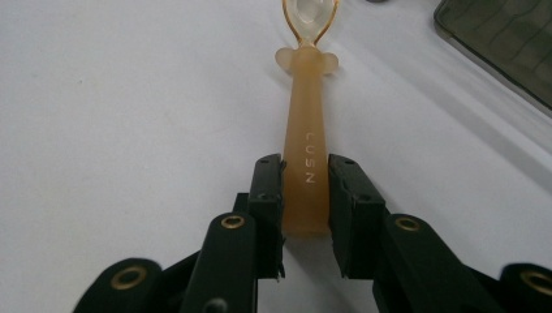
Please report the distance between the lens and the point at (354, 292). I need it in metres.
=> 0.098 m
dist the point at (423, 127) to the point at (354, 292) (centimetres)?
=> 7.2 cm
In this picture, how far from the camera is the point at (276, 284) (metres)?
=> 0.099 m
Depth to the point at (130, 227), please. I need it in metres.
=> 0.107 m
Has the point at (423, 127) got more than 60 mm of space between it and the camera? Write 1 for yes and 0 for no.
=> 1
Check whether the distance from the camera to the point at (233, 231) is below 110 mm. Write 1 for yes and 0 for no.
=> 1
